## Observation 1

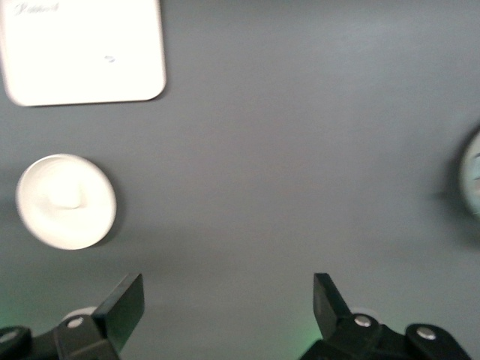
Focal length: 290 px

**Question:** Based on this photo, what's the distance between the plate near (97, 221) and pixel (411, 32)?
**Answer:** Roughly 72 centimetres.

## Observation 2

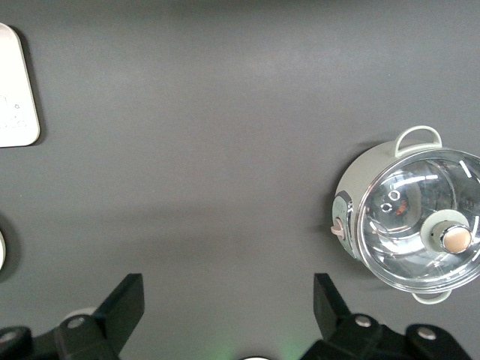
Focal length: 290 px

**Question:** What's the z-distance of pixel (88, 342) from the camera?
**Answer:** Roughly 9 centimetres.

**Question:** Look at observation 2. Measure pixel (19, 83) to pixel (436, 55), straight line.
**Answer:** Roughly 78 centimetres.

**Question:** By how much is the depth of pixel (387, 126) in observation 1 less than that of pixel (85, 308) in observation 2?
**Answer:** 10 centimetres.

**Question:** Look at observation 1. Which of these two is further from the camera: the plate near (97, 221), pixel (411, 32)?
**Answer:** The plate near (97, 221).

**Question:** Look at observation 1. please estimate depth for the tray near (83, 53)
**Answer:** Roughly 55 centimetres.

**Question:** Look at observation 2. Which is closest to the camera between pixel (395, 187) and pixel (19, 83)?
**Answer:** Pixel (395, 187).

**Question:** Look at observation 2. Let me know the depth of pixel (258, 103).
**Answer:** Roughly 55 centimetres.

